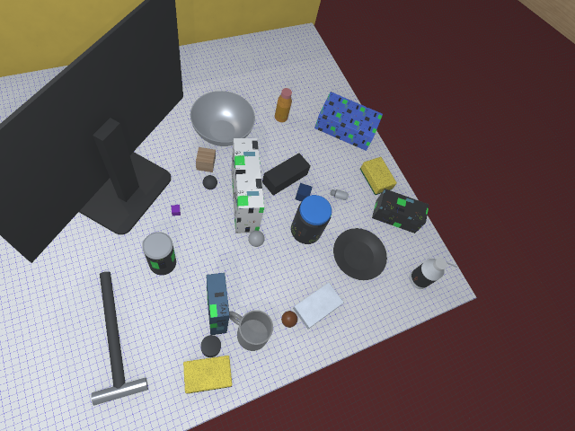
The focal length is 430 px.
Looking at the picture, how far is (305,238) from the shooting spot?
1.112 m

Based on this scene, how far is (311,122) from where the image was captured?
1337 mm

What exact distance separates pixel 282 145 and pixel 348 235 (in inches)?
13.36

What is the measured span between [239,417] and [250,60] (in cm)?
140.3

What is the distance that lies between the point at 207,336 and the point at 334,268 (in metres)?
0.369

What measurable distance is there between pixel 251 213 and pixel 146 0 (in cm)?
49.5

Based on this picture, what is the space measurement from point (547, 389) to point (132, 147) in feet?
7.024

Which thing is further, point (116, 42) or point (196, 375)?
point (196, 375)

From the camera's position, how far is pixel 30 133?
71.7 cm

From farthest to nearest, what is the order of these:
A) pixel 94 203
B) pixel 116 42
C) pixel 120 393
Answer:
1. pixel 94 203
2. pixel 120 393
3. pixel 116 42

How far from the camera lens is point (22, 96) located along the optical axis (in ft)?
3.982

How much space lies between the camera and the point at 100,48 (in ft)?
2.512

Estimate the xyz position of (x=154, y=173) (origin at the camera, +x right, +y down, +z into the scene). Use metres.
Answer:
(-0.360, -0.114, 1.161)

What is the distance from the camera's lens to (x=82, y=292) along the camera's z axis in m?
1.005

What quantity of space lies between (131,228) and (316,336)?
53.9cm

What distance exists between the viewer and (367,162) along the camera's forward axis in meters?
1.257

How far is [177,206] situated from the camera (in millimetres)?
1117

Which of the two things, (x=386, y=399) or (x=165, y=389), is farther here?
(x=386, y=399)

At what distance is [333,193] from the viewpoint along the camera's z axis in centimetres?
121.3

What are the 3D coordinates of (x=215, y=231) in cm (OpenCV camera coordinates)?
(-19.1, 4.1, 112.6)

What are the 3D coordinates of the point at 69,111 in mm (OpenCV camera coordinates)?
(-397, -189, 777)

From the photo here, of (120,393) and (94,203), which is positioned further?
(94,203)

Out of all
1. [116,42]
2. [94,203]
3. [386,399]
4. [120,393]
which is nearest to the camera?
[116,42]
